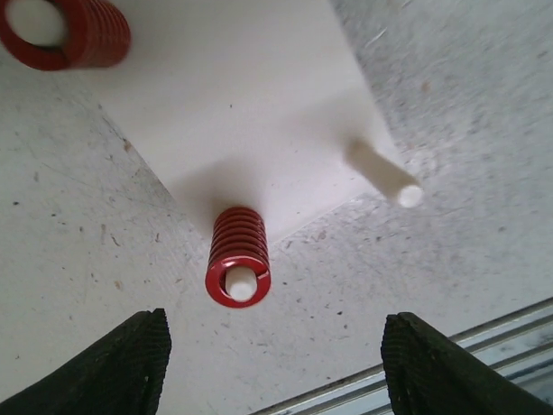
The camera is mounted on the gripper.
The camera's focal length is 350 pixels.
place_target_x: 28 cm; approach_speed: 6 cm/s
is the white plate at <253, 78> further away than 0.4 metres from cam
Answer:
no
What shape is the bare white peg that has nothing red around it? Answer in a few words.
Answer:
A thin cylinder
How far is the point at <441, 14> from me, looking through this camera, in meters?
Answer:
0.185 metres
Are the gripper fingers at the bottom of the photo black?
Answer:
Yes, the gripper fingers are black.
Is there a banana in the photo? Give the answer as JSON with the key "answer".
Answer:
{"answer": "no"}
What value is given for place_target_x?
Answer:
The value given for place_target_x is 28 cm.
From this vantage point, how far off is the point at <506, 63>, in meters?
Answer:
0.197 metres
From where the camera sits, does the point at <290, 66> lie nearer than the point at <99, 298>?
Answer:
yes
